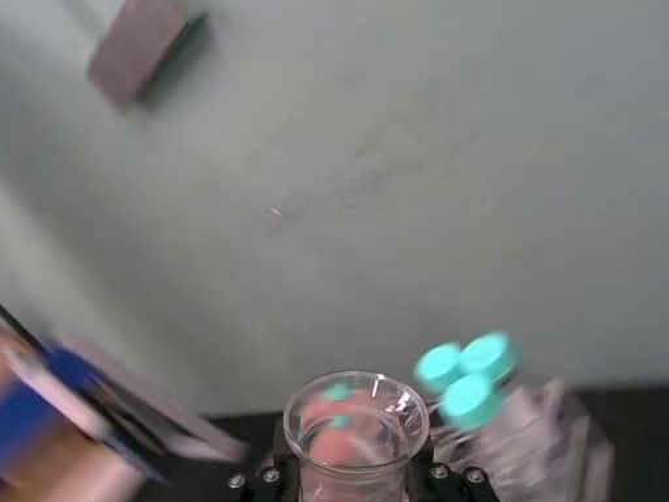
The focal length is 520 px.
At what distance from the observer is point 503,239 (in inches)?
29.90

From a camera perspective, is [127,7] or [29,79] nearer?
[127,7]

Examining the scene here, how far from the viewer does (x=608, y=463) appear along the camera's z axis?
0.401m

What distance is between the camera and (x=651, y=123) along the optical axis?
56.4 centimetres

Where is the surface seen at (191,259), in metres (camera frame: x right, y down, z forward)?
(-0.317, 0.019, 1.128)

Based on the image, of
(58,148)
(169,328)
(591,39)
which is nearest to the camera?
(591,39)

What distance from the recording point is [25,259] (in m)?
1.474

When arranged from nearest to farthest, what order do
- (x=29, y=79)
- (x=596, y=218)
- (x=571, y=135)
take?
1. (x=571, y=135)
2. (x=596, y=218)
3. (x=29, y=79)

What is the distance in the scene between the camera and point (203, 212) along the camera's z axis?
0.993m

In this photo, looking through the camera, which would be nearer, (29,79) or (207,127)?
(207,127)

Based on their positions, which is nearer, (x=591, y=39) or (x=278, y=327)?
(x=591, y=39)

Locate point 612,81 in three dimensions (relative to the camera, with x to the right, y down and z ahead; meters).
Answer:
(0.290, -0.177, 0.546)

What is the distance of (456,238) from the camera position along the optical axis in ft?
2.588

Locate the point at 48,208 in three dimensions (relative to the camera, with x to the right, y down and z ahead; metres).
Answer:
(-0.691, -0.103, 1.210)

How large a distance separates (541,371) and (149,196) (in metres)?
0.807

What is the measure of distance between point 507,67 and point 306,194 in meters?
0.375

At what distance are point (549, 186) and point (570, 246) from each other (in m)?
0.109

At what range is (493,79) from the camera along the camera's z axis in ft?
1.973

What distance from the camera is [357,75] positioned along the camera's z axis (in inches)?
26.06

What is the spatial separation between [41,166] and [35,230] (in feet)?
0.971

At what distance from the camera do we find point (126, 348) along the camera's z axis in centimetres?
168.4

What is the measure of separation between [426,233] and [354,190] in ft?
0.425

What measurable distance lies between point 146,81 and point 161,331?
857 mm
